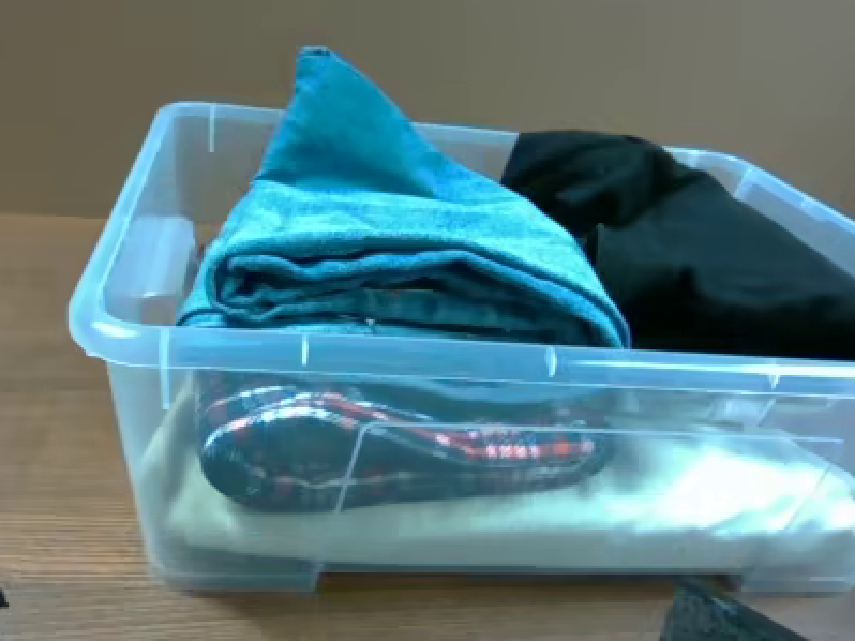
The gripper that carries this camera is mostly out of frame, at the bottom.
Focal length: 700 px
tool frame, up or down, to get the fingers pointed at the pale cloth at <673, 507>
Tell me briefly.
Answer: Go down.
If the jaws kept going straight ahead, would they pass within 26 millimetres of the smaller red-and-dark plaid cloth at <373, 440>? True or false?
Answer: False.
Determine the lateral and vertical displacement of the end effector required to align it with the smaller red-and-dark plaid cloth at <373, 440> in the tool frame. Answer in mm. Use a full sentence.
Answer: Move the gripper 15 millimetres to the right and 57 millimetres down.
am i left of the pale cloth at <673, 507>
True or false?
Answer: True.
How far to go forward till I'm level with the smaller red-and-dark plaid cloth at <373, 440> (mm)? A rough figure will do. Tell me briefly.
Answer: Estimated 136 millimetres.
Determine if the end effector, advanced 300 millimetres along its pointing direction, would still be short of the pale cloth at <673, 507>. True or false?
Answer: False.
